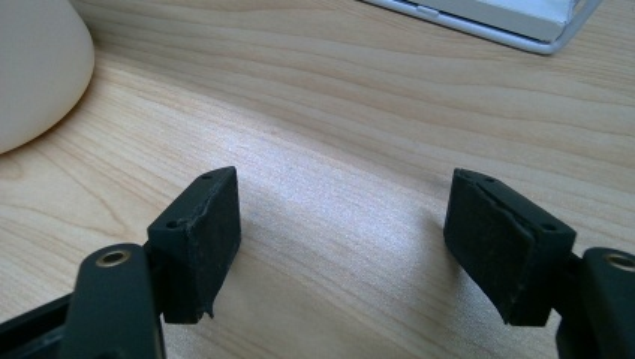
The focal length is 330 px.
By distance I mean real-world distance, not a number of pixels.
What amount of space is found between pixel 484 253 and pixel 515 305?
0.046 feet

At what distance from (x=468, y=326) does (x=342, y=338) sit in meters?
0.036

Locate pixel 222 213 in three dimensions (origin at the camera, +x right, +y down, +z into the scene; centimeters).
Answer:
(-2.4, 0.9, 8.2)

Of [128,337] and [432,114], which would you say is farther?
[432,114]

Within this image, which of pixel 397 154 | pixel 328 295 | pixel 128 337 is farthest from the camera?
pixel 397 154

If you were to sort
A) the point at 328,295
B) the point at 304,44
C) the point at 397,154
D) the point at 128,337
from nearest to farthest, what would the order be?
the point at 128,337 < the point at 328,295 < the point at 397,154 < the point at 304,44

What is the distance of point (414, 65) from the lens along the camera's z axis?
14.2 cm

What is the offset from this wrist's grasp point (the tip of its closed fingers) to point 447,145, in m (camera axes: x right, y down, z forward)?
(0.040, -0.019, 0.010)

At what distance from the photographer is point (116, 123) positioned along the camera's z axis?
0.127 m

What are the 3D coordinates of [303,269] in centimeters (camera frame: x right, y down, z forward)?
(-0.4, 2.8, 10.0)

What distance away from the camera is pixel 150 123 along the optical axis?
12.7cm

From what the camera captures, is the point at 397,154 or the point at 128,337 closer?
the point at 128,337

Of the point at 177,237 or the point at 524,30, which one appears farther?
the point at 524,30

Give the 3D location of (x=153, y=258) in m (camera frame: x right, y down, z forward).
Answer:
(-0.032, 0.015, 0.063)

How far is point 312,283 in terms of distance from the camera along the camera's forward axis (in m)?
0.098

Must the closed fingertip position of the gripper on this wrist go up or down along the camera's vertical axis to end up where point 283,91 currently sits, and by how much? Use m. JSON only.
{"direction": "up", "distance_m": 0.043}

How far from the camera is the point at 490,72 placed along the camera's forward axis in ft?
0.459

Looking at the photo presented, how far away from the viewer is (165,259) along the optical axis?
0.206 ft

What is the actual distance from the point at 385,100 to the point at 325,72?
0.095ft

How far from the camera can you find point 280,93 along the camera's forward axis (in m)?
0.134

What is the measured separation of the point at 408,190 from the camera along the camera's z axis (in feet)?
0.371

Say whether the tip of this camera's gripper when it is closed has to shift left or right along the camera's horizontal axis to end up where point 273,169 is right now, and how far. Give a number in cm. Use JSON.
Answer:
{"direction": "left", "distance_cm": 2.4}

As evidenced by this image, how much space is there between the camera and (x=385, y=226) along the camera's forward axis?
10.7 centimetres

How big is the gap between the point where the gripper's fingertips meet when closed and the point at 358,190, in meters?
0.006

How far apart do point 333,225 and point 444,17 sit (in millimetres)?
114

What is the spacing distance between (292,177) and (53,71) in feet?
0.322

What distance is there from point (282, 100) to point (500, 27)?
0.102 meters
